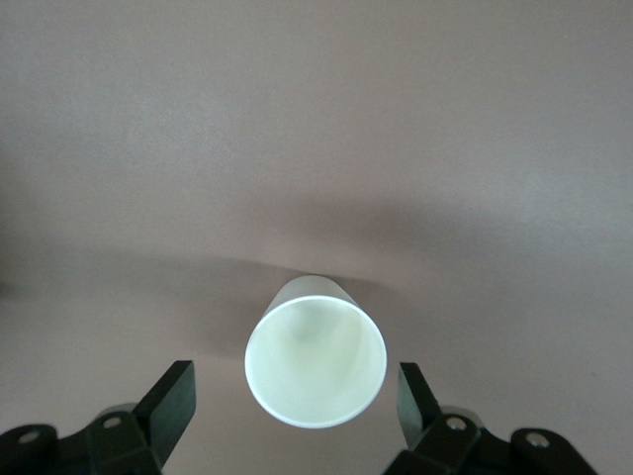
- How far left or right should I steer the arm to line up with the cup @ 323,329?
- 13 mm to the right
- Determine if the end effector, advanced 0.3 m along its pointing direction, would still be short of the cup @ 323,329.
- no
